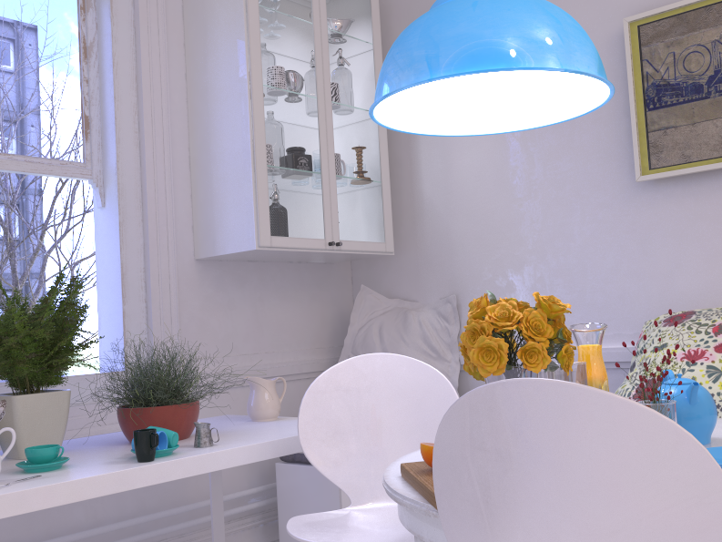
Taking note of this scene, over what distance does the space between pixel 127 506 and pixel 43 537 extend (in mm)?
321

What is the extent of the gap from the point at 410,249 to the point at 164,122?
4.08 feet

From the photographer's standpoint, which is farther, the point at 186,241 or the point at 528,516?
the point at 186,241

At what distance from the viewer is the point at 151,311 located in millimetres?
3191

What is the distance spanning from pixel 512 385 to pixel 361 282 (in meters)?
3.01

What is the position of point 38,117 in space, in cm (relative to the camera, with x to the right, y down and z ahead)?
(-120, -57, 308)

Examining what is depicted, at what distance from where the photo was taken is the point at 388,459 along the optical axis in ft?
7.17

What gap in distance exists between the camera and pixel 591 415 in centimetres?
95

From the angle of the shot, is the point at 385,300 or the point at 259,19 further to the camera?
the point at 385,300

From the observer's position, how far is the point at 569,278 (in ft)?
10.6

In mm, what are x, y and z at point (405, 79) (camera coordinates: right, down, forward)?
(95, -405, 1707)

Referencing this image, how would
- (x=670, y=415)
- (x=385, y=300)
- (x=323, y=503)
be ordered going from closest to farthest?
(x=670, y=415)
(x=323, y=503)
(x=385, y=300)

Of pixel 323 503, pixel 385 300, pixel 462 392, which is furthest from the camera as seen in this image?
pixel 385 300

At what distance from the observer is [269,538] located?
3.48 metres

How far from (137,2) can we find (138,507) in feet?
6.48

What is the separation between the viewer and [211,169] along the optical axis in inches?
129

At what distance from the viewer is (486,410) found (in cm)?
104

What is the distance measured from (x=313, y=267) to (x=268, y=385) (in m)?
1.18

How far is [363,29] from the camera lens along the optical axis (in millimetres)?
3678

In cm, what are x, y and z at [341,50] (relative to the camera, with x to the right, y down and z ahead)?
(-8, -97, 355)

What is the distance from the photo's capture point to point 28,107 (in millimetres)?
3055

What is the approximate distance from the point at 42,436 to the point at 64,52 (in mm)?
1627

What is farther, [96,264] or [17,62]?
[96,264]
